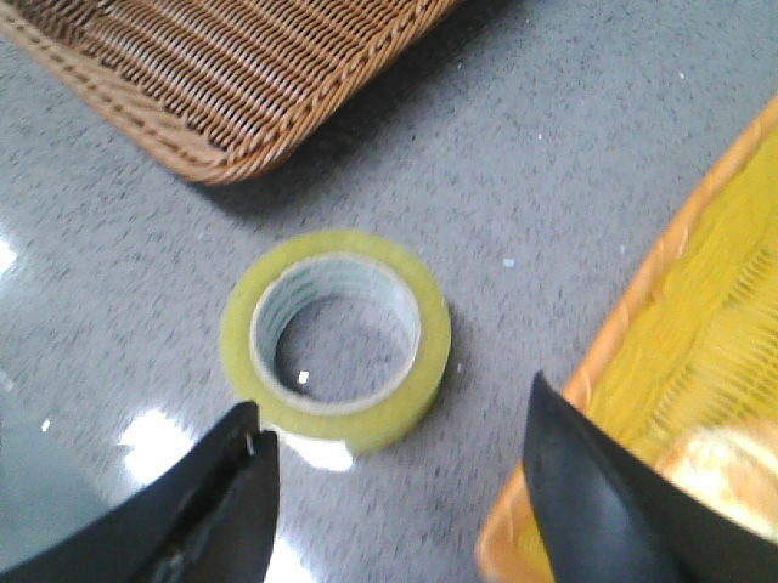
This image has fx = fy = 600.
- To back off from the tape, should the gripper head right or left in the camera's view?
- right
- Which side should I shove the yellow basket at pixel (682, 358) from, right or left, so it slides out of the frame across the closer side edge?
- left
